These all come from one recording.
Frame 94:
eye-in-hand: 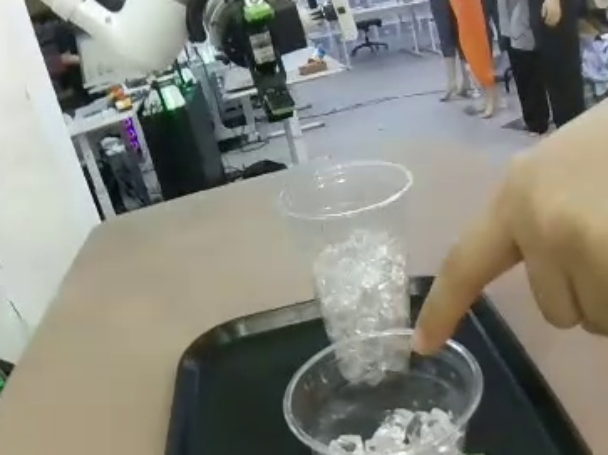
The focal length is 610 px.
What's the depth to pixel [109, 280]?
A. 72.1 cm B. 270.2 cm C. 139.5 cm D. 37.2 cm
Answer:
A.
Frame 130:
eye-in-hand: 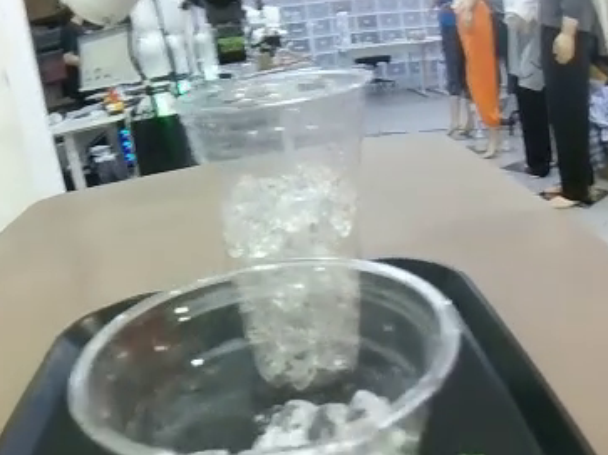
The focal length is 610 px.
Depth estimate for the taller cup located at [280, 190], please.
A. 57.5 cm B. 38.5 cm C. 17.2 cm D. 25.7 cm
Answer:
D.
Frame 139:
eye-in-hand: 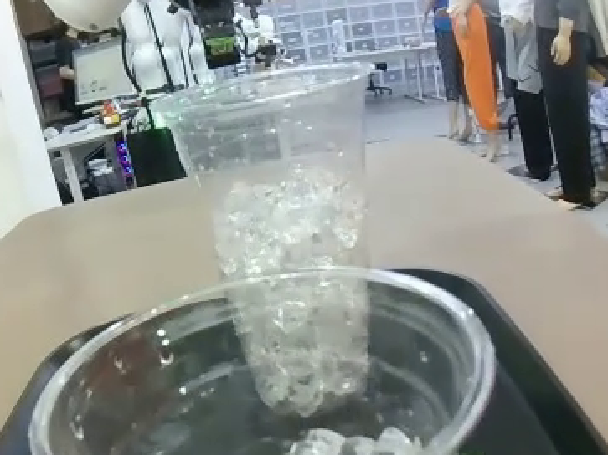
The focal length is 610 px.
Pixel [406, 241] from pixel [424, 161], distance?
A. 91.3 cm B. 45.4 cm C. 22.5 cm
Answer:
C.
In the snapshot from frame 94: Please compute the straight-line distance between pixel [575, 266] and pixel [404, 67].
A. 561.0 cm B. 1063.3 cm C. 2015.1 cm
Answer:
A.
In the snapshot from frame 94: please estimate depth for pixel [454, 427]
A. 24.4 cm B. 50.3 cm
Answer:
A.
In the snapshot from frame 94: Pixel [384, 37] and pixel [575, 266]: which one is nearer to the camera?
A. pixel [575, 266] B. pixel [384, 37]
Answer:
A.
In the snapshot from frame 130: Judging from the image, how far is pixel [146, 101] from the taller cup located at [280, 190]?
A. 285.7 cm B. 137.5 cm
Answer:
A.
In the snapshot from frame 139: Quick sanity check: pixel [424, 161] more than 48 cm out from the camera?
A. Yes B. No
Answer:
A.
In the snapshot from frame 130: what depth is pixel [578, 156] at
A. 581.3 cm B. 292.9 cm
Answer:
B.
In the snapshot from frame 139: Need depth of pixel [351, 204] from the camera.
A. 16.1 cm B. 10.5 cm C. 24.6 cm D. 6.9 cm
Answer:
C.
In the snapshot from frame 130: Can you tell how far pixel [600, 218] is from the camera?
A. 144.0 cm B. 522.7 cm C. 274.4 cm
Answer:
C.
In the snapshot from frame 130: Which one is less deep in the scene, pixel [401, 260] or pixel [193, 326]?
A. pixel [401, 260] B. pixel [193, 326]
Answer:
B.
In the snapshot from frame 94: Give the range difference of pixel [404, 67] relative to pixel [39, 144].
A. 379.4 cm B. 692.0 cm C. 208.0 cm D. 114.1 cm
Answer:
A.
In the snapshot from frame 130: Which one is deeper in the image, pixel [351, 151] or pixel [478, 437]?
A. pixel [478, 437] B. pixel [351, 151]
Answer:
B.
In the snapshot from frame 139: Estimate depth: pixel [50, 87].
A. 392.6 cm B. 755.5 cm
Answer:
A.
